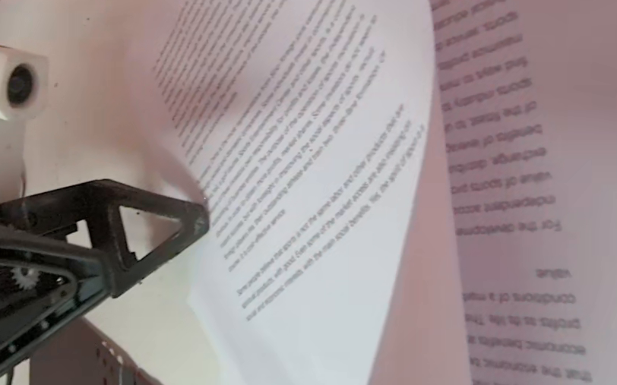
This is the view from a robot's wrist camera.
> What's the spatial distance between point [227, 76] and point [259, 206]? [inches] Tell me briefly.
The straight-line distance between point [227, 76] and point [259, 206] is 2.7 inches.
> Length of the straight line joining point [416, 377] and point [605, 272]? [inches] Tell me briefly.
The 3D distance between point [416, 377] and point [605, 272] comes to 2.9 inches.
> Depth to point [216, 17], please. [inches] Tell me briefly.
The distance between the lens and point [216, 17] is 10.5 inches.
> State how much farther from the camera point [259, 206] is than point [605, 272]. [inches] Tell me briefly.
Subtracting the depth of point [605, 272] from that of point [259, 206] gives 4.0 inches.
